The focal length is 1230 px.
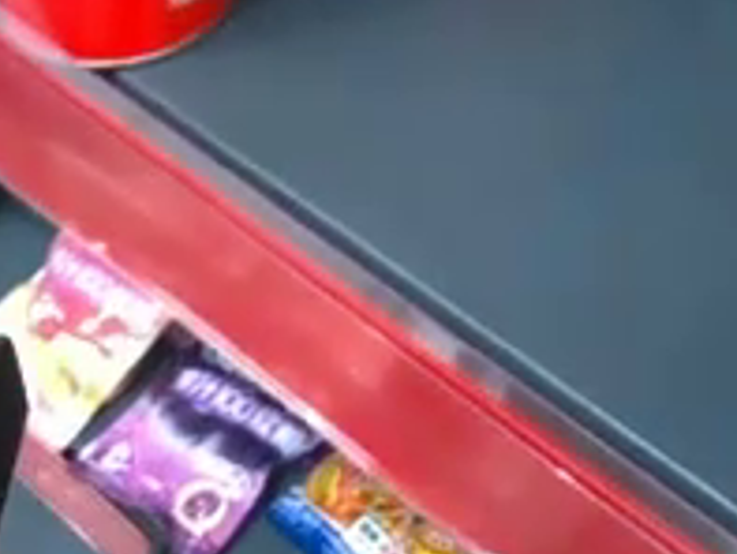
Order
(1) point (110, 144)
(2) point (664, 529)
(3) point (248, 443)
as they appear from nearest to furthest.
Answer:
(2) point (664, 529) < (1) point (110, 144) < (3) point (248, 443)

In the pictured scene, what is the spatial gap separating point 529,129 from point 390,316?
0.069 m

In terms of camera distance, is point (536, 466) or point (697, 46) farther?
point (697, 46)

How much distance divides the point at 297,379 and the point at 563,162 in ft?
0.285

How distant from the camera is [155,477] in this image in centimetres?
71.6

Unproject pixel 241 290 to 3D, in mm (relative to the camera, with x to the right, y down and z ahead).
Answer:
(-33, 4, 317)

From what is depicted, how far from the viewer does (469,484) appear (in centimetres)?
28.7

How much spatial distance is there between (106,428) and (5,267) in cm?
15.6

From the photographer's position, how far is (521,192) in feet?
1.019

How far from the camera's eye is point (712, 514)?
0.257 meters

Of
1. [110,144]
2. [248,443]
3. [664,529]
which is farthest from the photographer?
[248,443]

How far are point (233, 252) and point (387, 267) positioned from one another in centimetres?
4.3

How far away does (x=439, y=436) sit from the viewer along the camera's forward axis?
28.9 cm

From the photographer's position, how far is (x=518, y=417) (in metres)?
0.274

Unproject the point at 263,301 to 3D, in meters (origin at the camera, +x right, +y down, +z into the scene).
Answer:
(-0.027, 0.007, 0.314)

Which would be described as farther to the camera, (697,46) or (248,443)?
(248,443)

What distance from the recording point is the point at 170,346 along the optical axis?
0.776 m

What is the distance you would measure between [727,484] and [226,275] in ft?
0.446

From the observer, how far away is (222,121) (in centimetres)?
32.7

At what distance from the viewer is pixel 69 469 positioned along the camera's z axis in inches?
29.07

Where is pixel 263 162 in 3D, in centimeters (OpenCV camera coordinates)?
(-2.7, -2.8, 31.7)

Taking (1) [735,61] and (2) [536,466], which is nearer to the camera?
(2) [536,466]

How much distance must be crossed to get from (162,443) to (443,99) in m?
0.445
